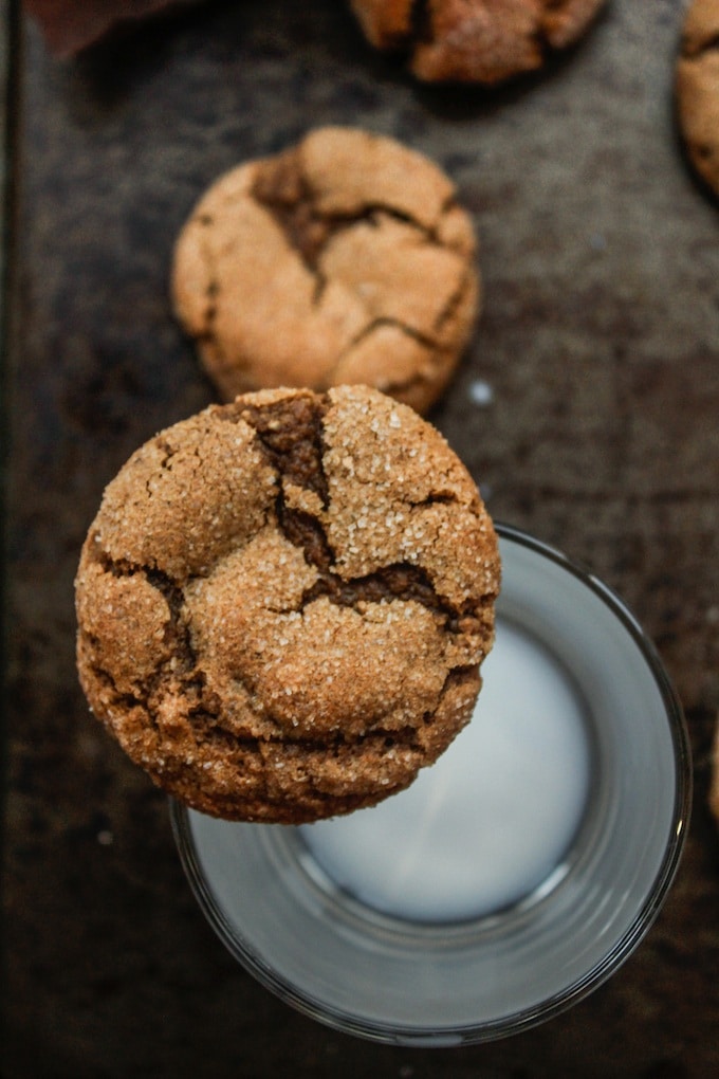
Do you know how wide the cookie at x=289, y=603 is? 6.4 cm
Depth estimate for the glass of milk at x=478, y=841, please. 26.3 cm
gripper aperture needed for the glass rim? 7.8 cm
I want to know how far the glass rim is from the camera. 24.7 cm
